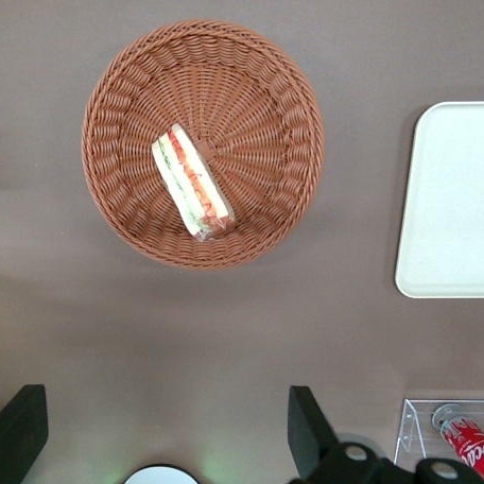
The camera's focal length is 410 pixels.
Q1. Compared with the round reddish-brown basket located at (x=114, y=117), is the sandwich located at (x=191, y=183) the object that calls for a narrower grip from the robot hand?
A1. yes

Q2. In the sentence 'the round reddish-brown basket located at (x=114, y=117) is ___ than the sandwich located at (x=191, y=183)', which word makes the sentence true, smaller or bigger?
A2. bigger

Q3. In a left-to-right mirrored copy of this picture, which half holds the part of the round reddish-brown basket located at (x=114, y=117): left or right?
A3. right

